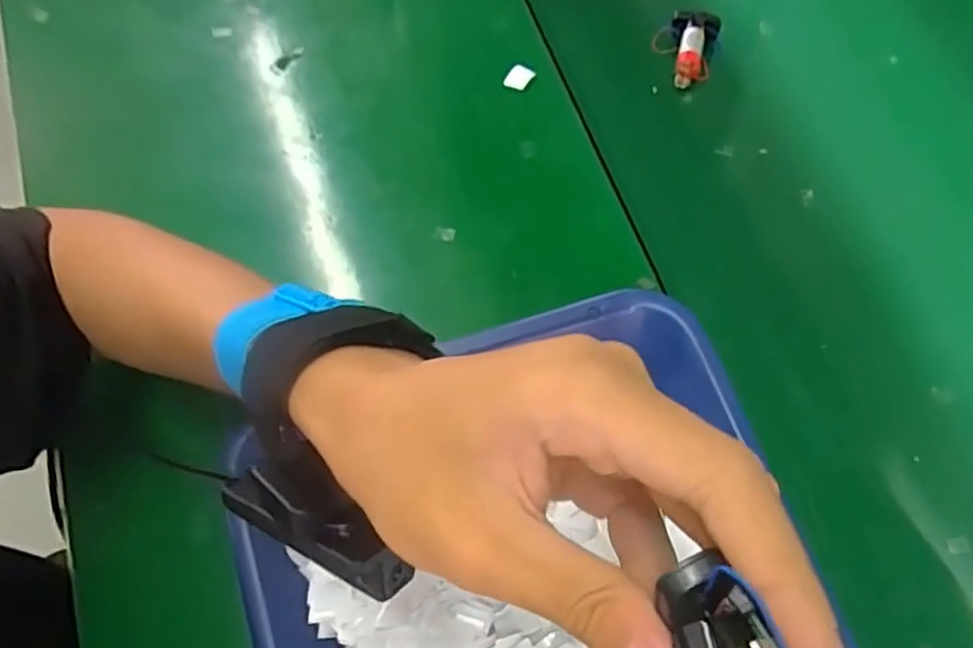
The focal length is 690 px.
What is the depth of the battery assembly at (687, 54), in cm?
46.8
